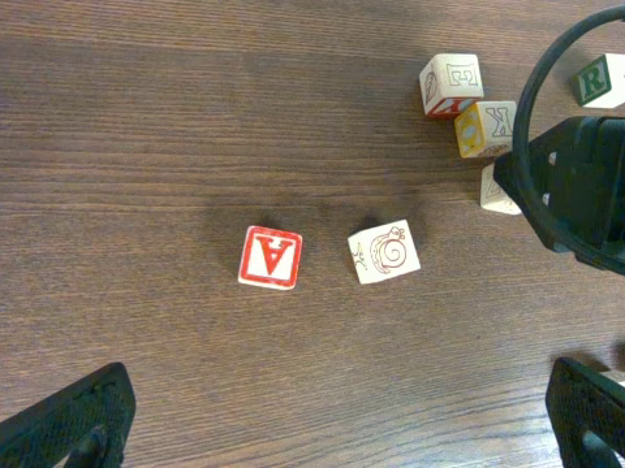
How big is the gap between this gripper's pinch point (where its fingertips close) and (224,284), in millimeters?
168

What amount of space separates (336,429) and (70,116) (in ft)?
0.79

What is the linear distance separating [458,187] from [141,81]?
21.7 centimetres

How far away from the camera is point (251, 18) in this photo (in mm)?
283

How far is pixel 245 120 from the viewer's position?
27.1 cm

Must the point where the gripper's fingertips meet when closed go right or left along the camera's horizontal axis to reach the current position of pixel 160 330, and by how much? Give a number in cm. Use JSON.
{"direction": "left", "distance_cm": 9.0}

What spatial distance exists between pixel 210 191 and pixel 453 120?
17.7 cm

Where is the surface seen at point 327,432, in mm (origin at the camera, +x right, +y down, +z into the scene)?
(9, 118, 250)

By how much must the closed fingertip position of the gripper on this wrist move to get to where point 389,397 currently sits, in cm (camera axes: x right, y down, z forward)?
(4.3, 6.8, 16.5)

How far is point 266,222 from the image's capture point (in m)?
0.26

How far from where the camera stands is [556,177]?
196 millimetres

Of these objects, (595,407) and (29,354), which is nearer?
(595,407)

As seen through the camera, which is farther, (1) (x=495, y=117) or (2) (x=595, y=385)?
(1) (x=495, y=117)

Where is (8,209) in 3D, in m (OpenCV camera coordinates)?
(-0.164, -0.013, 0.239)

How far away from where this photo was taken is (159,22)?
0.891 feet

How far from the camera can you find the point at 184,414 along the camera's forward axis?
0.24 metres

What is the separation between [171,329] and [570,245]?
0.21m

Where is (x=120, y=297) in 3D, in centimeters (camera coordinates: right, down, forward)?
(-10.6, 3.5, 24.2)

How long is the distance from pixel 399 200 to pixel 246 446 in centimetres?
17.6

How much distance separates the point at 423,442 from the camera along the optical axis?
259 mm

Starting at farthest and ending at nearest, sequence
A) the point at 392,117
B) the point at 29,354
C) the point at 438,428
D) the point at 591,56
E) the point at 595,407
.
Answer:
the point at 591,56 > the point at 392,117 > the point at 438,428 > the point at 29,354 > the point at 595,407

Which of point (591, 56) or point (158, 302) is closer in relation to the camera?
point (158, 302)

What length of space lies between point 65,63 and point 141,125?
0.183 feet

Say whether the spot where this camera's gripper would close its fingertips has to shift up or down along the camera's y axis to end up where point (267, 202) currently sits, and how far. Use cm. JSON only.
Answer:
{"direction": "up", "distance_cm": 5.4}

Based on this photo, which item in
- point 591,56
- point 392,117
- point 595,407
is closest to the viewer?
point 595,407

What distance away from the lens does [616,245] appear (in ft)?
0.56

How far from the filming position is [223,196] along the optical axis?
26.1 cm
